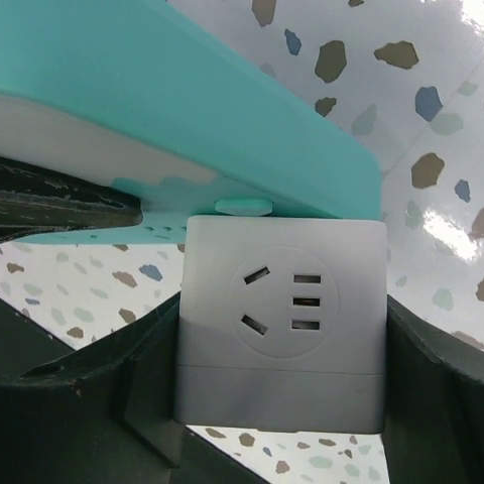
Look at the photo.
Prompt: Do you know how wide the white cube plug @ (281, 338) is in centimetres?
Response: 5.6

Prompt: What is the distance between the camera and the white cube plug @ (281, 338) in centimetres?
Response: 10.6

